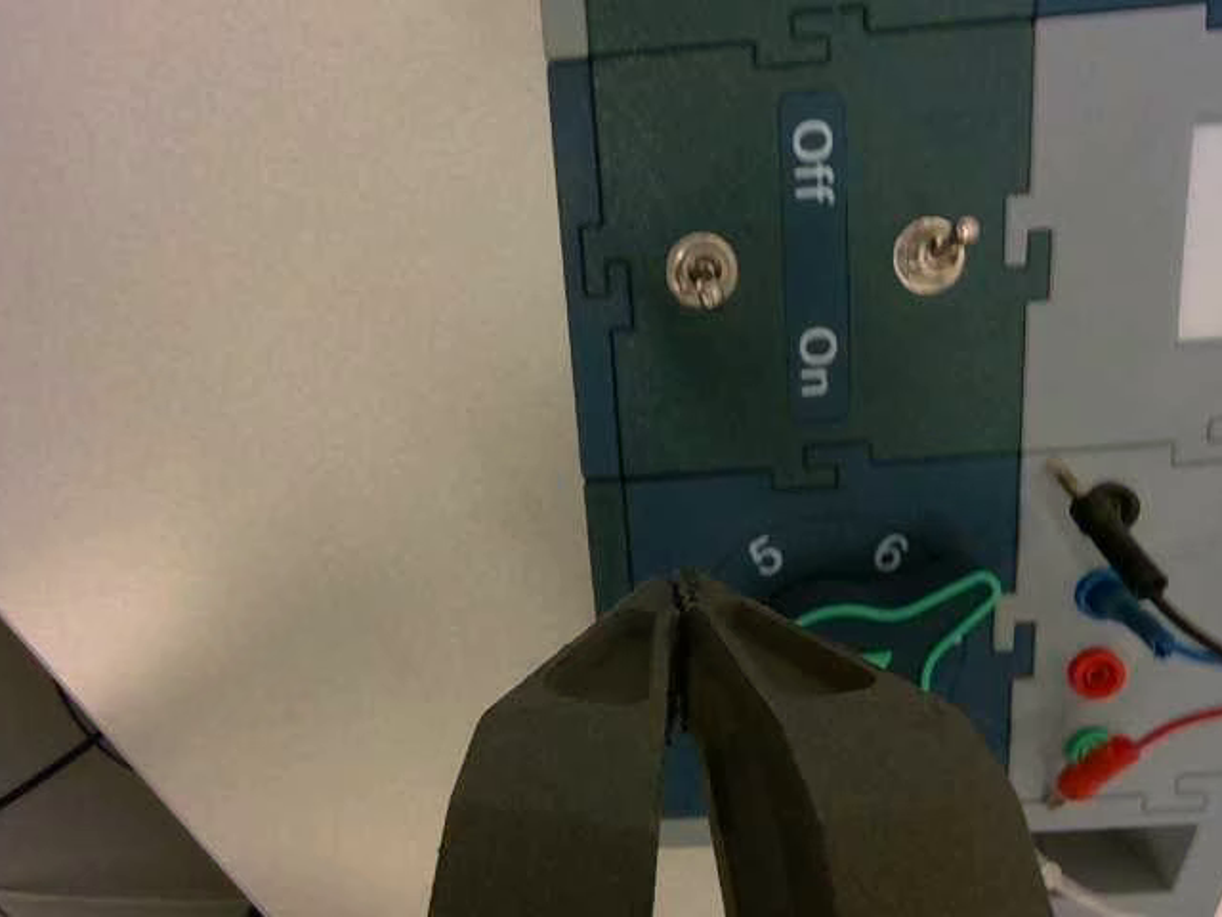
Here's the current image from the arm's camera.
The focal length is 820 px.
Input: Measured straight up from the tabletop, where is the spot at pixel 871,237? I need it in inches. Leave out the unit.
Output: 3.4
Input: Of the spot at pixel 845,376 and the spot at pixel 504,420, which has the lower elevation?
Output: spot at pixel 504,420
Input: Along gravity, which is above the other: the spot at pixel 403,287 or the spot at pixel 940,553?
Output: spot at pixel 940,553
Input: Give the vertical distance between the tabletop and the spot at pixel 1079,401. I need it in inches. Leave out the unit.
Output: 3.4
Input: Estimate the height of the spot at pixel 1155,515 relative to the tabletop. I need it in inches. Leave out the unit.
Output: 3.4
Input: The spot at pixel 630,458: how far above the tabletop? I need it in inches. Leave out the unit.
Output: 3.4
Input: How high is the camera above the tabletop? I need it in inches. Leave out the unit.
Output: 11.2
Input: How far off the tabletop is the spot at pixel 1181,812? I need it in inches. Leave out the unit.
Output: 3.5
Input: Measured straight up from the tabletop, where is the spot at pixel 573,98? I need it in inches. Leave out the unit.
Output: 3.4
